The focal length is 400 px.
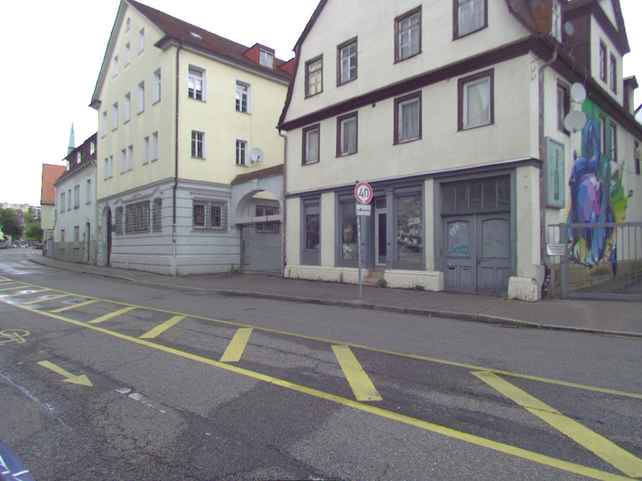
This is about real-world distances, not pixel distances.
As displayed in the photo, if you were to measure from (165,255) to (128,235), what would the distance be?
16.9ft

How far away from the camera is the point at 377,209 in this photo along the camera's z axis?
1473 cm

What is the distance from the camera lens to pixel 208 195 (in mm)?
20048

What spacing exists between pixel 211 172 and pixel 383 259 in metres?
10.2

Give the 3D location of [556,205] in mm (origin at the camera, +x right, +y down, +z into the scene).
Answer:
(6579, -963, 11484)

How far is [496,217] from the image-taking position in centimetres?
1155

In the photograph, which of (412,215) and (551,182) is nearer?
(551,182)

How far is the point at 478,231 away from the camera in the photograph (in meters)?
11.9

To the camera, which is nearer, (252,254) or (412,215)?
(412,215)

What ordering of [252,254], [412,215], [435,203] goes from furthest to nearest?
[252,254] → [412,215] → [435,203]

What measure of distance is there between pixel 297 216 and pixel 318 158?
2536 millimetres

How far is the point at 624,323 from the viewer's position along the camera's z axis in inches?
313

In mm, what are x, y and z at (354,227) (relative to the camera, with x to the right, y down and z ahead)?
(1238, -489, 15239)

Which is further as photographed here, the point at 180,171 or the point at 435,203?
the point at 180,171

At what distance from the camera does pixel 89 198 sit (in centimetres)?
2926

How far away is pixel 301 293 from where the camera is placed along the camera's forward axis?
12.6m

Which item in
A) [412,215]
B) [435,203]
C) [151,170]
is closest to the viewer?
[435,203]

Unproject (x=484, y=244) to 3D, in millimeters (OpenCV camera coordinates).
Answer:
(4735, 115, 11784)

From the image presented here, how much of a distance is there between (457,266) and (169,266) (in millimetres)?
12834

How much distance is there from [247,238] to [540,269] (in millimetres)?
14662

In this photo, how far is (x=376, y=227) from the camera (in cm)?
1490

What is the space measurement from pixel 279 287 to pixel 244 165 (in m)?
9.73

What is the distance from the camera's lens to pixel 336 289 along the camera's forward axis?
13418mm
